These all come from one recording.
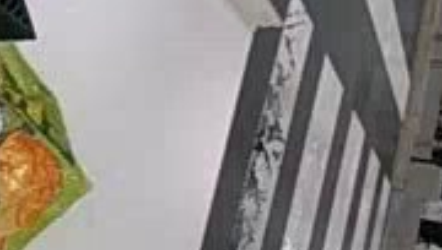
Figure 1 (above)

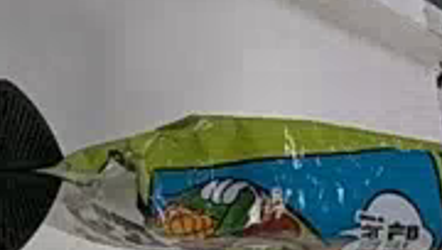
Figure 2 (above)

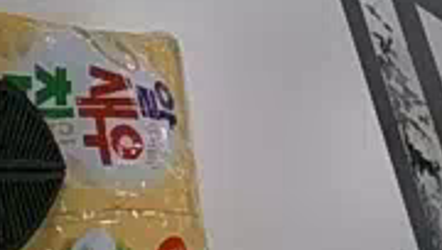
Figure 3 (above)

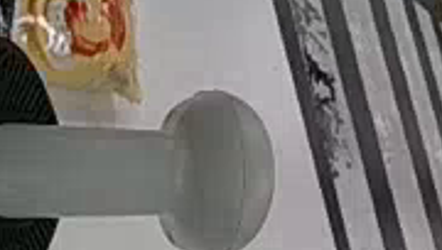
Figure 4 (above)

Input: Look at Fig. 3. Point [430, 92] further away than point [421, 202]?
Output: yes
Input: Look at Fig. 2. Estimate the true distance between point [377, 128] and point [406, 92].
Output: approx. 0.3ft
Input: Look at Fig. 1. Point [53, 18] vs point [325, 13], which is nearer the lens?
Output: point [53, 18]
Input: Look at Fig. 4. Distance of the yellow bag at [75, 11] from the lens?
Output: approx. 1.0ft
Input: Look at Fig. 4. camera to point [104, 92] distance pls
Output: approx. 1.2ft
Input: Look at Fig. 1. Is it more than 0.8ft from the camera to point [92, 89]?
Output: yes
